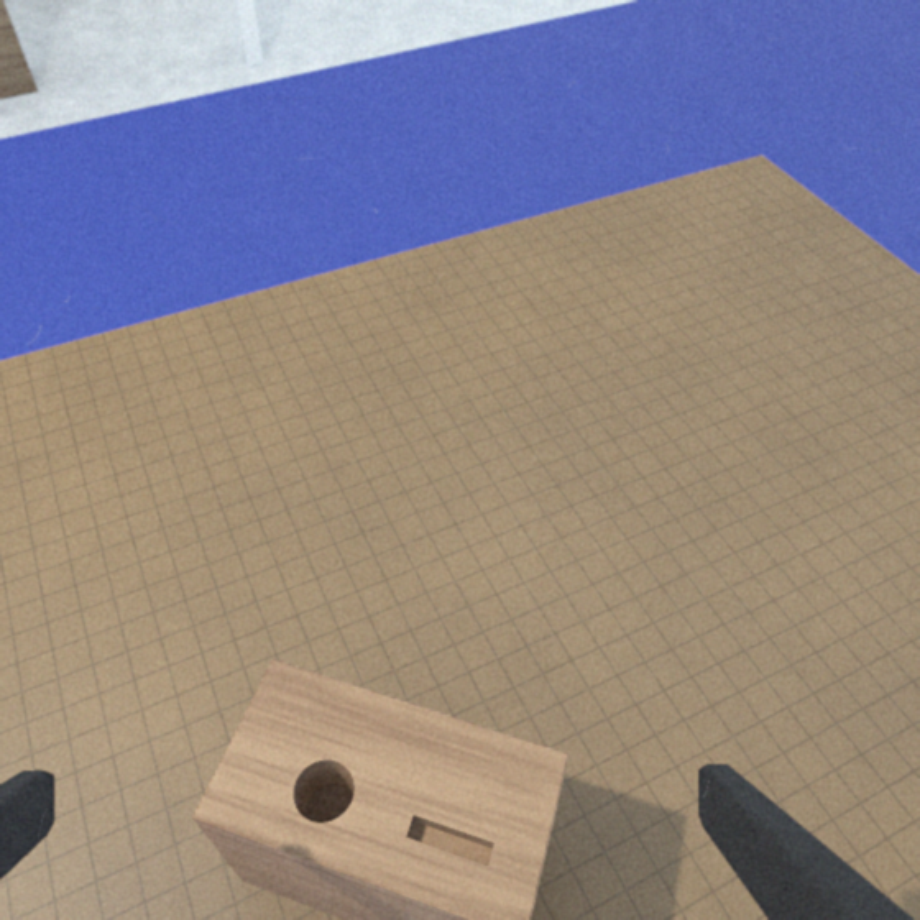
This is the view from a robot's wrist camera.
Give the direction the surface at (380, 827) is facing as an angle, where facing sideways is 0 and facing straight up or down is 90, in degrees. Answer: 90 deg
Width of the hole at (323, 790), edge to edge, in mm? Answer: 13mm
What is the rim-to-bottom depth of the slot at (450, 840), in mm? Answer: 5mm
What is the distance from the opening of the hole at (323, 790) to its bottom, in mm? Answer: 18mm
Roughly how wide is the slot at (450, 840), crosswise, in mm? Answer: 5mm
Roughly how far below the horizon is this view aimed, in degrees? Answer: 51 deg
